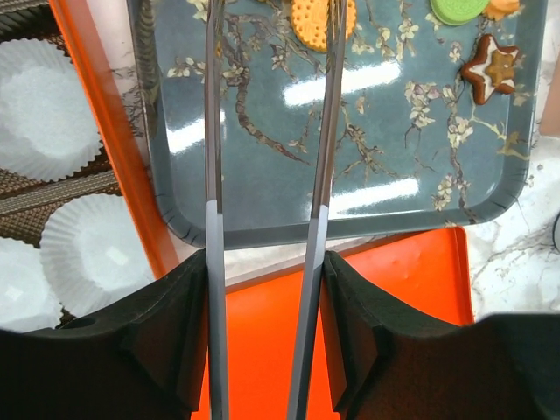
**Question:** Give the distance from the end effector fingertips to the brown star-shaped cookie at (491, 72).
**Answer:** The straight-line distance between the gripper tips and the brown star-shaped cookie at (491, 72) is 24.3 cm.

